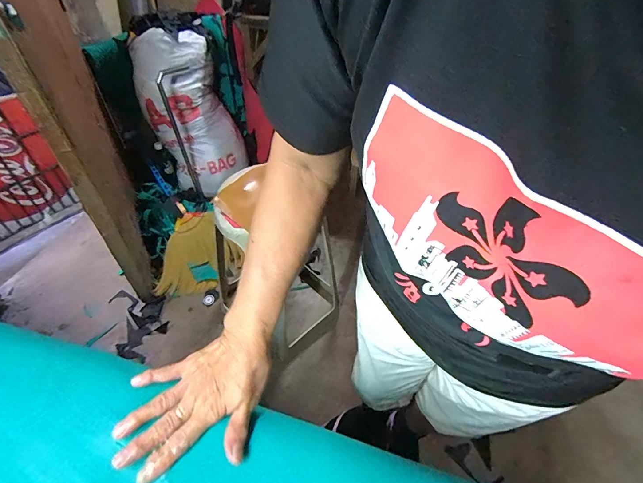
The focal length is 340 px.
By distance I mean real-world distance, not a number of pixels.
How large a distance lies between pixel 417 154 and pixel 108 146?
1.54m

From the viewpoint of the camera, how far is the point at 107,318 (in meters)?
1.25

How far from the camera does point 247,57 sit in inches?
54.41

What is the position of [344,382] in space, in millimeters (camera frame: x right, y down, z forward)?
(75, 460, 1146)

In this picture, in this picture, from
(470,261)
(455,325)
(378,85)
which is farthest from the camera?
(455,325)

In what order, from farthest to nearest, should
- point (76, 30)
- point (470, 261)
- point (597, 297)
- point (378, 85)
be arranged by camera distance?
point (76, 30)
point (470, 261)
point (378, 85)
point (597, 297)

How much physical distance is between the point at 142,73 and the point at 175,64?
4.87 inches

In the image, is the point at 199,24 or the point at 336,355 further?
the point at 199,24

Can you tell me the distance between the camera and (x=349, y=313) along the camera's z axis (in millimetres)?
1256

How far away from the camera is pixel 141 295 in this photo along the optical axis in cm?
129.7

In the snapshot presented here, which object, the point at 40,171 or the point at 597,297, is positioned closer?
the point at 597,297

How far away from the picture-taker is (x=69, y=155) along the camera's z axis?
819 millimetres

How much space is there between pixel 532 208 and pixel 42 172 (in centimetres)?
202.6

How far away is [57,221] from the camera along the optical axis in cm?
168.8

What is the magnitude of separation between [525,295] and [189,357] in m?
0.34

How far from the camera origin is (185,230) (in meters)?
1.42

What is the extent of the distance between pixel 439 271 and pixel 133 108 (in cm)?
166.3

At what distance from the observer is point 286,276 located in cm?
38.1

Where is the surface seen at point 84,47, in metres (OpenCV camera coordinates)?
(-0.869, -0.710, 1.205)

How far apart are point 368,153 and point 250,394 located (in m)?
0.28

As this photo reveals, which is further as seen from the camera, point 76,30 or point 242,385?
point 76,30

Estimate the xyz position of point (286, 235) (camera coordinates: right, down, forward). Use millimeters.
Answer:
(-38, -7, 375)

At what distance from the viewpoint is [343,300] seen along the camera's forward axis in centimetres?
135.0
